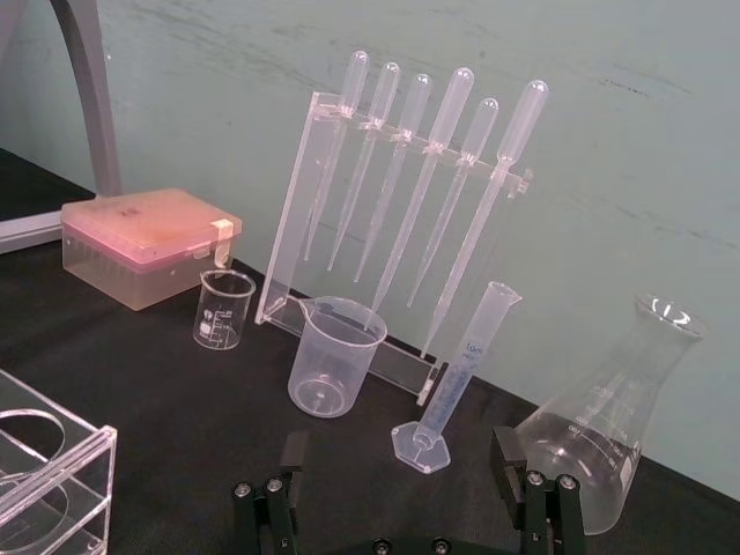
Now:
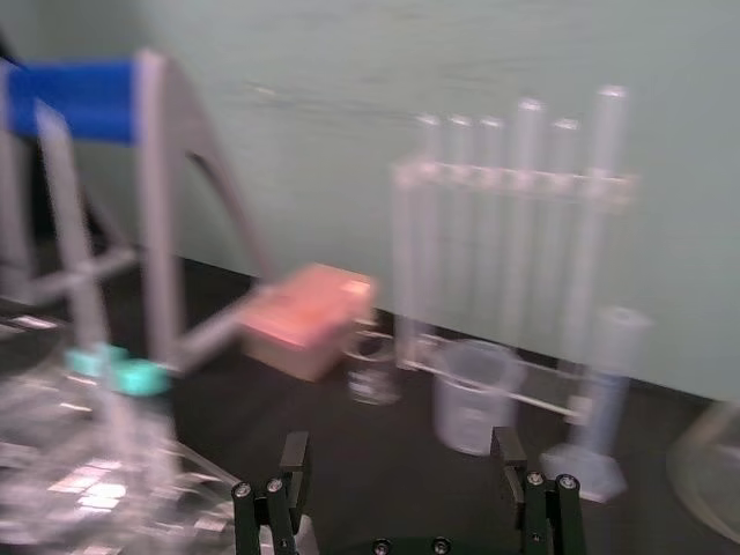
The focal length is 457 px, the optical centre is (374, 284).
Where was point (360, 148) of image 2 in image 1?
[250, 98]
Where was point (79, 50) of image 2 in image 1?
out of view
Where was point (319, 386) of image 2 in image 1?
[147, 318]
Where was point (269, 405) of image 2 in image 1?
[77, 327]
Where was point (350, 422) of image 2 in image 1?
[182, 364]
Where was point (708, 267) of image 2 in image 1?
[536, 301]
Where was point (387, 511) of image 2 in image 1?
[211, 464]
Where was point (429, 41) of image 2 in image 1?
[354, 13]
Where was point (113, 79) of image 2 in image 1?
out of view
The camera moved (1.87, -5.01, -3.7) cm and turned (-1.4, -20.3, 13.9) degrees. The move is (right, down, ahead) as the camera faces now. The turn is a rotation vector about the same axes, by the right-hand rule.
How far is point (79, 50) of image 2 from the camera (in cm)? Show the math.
Same point in image 1: out of view, so can't triangulate
Estimated depth ≈ 100.6 cm
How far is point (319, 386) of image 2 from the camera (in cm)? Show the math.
Same point in image 1: (147, 318)
Lens distortion: small
With the camera's turn undone = (147, 318) rotated by (1.4, 20.3, -13.9) degrees = (336, 334)
Disparity in y = 334 − 386 = -52 px
Pixels from centre = 334 − 284 = 50 px
Depth = (focal length × move down − pixels from centre × move ahead) / disparity = (457 × (-5.01) − 50 × (-3.7)) / (-52) = (-2289.57 − (-185)) / (-52) = -2104.57 / (-52) = 40.5 cm
